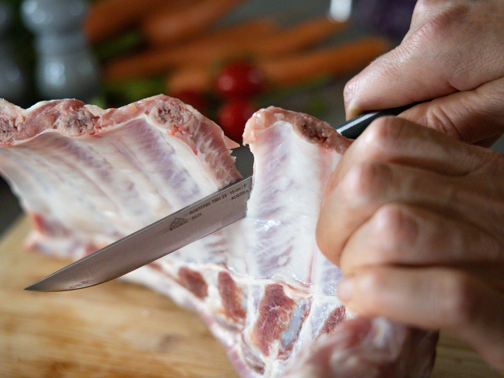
1. I'd like the real length of the orange carrot @ column 224, row 46, please.
A. 53.2 cm B. 88.4 cm C. 32.0 cm D. 19.2 cm
D
2. Can I get the width of the carrot @ column 290, row 66?
2.1 cm.
3. From the camera's point of view, which is nearer: the black knife handle @ column 366, row 120 or the tomato @ column 239, row 80?
A. the tomato B. the black knife handle
B
4. Quick check: width of the tomato @ column 239, row 80?
A. 8.3 cm B. 3.3 cm C. 5.3 cm D. 13.2 cm
B
5. Is the width of the orange carrot @ column 224, row 46 above 5.2 cm?
A. Yes B. No
B
